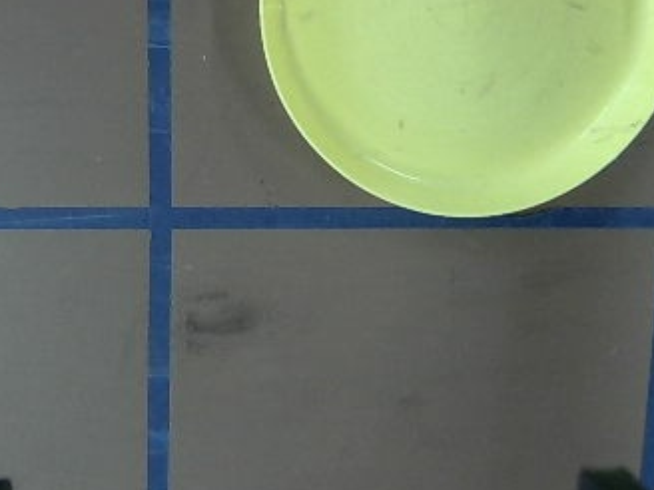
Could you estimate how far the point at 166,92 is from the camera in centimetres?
39.8

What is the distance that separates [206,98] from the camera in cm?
40.1

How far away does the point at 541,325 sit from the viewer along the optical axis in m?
0.454

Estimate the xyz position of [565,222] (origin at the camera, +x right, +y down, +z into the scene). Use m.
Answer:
(0.109, -0.011, 0.443)

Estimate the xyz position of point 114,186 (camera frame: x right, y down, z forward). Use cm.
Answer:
(-9.5, -2.6, 40.4)

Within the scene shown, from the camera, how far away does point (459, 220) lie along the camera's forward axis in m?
0.434

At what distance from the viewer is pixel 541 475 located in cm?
47.3

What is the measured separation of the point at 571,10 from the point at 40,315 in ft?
0.900

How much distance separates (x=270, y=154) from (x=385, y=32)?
0.243 ft

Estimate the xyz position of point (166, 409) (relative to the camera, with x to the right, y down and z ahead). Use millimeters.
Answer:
(-75, 77, 434)

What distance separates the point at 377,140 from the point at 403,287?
71 mm

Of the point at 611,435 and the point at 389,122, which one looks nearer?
the point at 389,122

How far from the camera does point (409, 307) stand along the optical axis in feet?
1.447

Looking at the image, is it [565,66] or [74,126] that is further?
[565,66]

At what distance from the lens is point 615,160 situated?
0.439m

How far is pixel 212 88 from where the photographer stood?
1.314 ft

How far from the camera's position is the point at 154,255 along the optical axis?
41.5cm

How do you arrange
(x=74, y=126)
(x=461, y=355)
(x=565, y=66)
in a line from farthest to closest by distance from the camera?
(x=461, y=355), (x=565, y=66), (x=74, y=126)

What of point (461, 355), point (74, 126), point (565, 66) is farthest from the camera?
point (461, 355)

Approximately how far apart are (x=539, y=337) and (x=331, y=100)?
5.97 inches

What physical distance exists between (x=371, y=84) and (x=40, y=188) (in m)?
0.154

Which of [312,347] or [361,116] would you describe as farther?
[312,347]

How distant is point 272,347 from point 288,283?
1.24 inches
